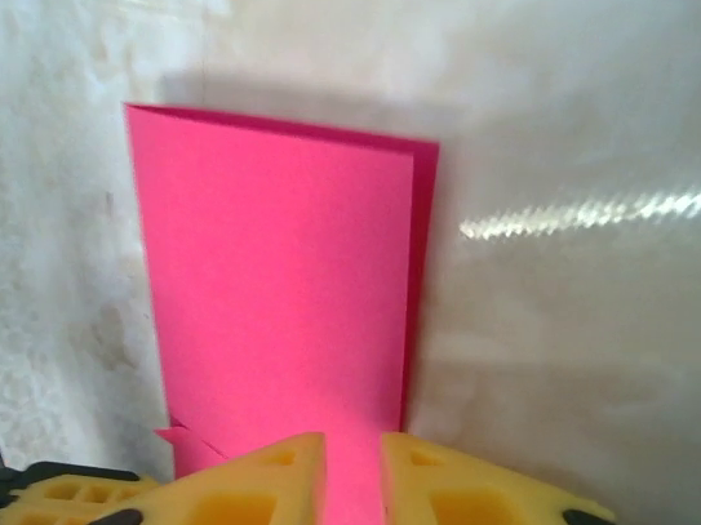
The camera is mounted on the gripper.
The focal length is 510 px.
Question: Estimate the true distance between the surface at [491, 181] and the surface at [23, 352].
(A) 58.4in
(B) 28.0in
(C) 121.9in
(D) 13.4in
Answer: D

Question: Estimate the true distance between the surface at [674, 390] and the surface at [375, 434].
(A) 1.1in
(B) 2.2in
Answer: B

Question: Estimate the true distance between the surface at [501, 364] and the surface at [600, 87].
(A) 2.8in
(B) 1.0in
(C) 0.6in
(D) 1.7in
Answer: D

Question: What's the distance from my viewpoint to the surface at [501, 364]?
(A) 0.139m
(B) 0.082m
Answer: B

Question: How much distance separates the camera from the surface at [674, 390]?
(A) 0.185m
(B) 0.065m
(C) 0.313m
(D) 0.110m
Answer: B

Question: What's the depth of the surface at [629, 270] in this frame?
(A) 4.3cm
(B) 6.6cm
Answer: B

